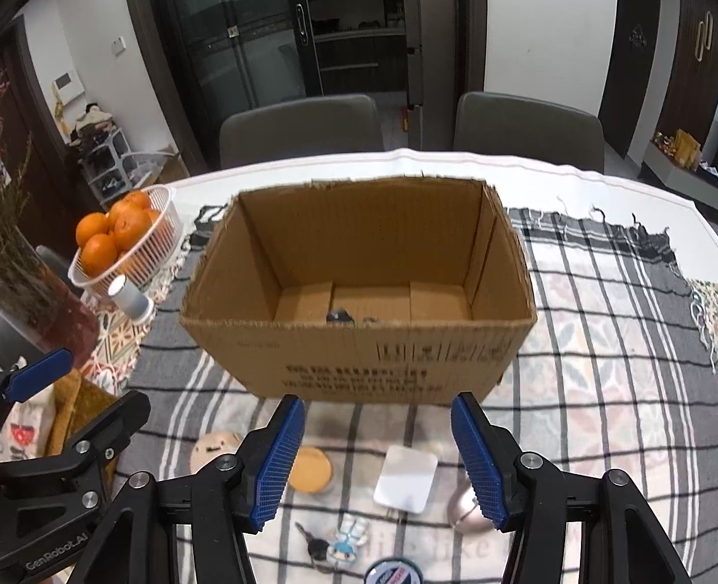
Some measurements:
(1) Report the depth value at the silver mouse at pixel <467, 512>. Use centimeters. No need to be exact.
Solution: roughly 19 centimeters
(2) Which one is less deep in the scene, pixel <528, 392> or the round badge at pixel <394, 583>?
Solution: the round badge at pixel <394, 583>
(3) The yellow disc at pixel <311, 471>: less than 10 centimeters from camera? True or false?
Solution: false
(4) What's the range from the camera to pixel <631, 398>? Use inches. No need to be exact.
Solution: roughly 9 inches
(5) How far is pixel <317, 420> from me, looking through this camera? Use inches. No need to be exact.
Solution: roughly 11 inches
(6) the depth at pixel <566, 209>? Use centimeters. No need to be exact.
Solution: roughly 44 centimeters
